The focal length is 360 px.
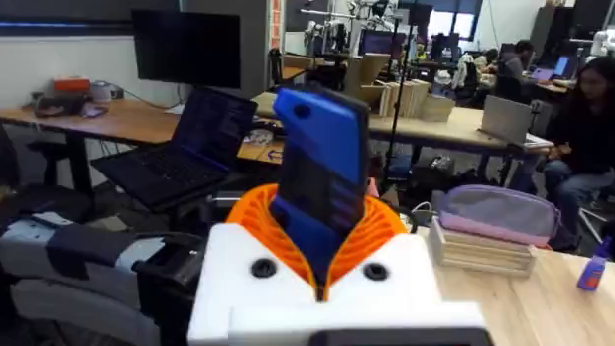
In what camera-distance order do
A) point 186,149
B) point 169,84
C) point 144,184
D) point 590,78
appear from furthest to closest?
point 169,84 > point 590,78 > point 186,149 > point 144,184

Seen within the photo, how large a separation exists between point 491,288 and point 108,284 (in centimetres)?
64.0

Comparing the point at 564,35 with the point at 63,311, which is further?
the point at 564,35

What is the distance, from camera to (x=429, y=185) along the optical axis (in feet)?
7.697

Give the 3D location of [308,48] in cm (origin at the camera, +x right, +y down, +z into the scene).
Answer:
(1.6, -131.5, 379.2)

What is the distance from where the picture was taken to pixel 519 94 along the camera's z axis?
4.789 meters

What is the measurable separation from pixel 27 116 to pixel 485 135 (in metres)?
2.208

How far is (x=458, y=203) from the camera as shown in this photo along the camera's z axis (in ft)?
2.392

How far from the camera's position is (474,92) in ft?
17.288

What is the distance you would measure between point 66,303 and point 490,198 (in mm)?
701

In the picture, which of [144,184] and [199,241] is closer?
[199,241]

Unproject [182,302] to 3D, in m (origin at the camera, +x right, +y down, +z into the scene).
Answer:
(-0.114, 0.119, 0.334)

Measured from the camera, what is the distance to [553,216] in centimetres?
70.2

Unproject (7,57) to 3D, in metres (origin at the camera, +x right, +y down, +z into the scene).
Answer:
(-1.223, -0.470, 1.487)

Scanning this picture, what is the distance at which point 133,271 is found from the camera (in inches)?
13.44

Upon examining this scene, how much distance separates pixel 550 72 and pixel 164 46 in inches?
201.65

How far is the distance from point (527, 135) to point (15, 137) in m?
2.502

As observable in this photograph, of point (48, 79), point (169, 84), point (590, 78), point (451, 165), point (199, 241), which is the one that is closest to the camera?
point (199, 241)

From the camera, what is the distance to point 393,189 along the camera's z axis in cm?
108.7

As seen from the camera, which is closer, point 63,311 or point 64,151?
point 63,311

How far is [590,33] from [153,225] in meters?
5.953

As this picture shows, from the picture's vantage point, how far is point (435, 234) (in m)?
0.764

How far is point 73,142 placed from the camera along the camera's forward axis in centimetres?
188.1
